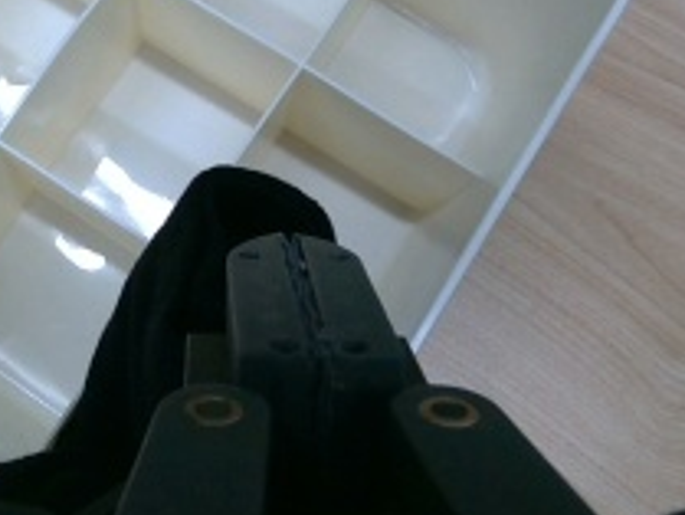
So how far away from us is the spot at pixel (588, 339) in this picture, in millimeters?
249mm.
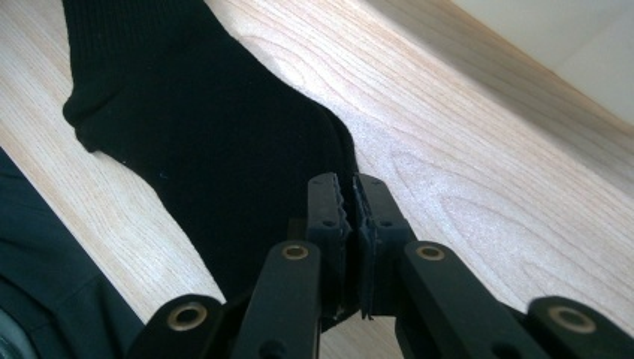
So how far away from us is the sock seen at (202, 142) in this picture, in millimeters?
148mm.
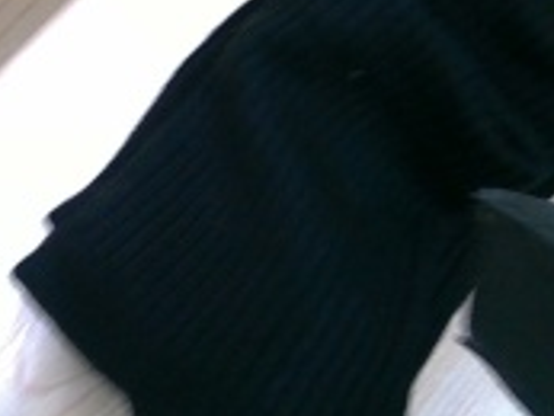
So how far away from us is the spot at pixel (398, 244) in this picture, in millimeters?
170mm.
